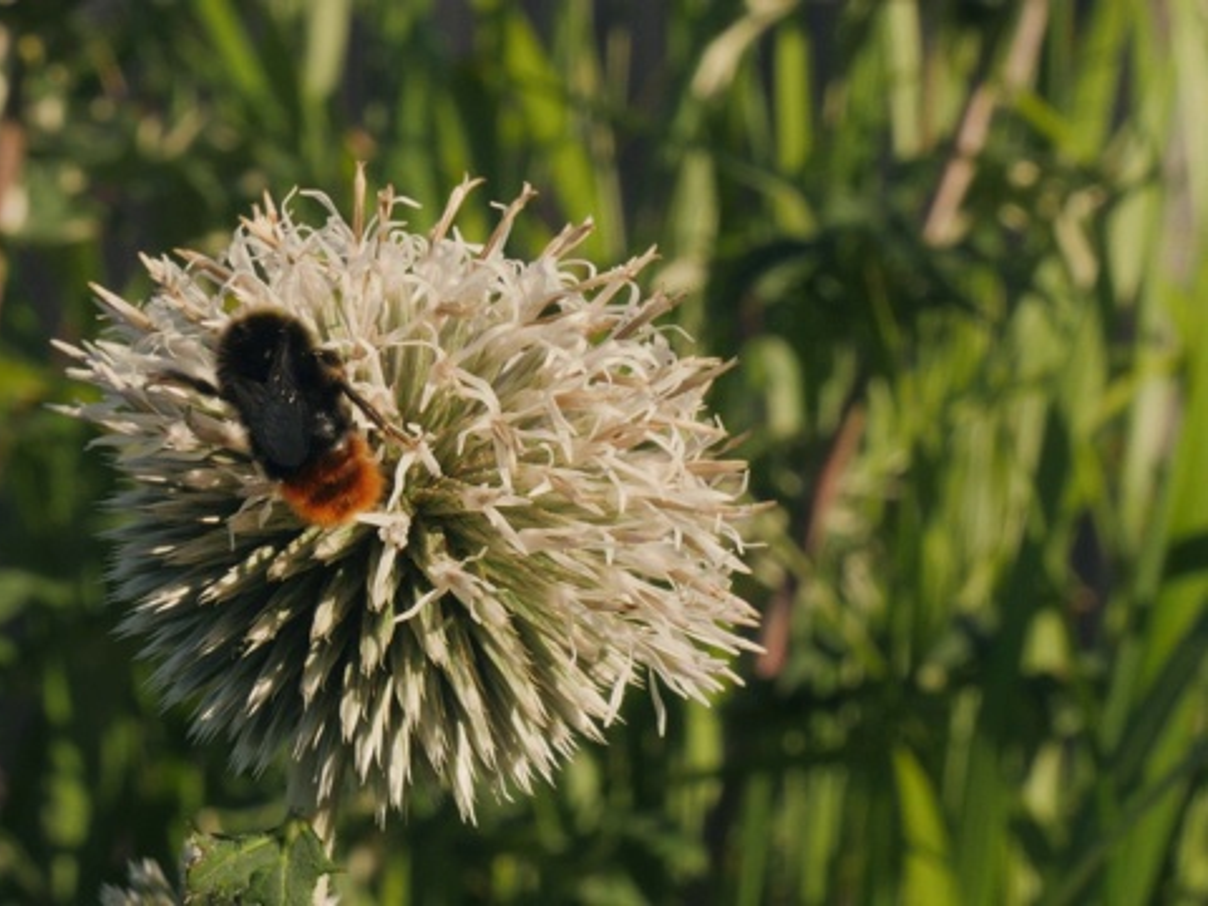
Length of the black and orange bee?
Answer: About 0.7 inches.
the white spiky floret, width
Answer: About 2.1 inches.
How wide does the black and orange bee measure?
Answer: About 0.3 inches.
Estimate how far the black and orange bee seen at (298, 416) lies from the white spiky floret seen at (466, 522) in the physical scene.
Answer: About 0.8 inches.
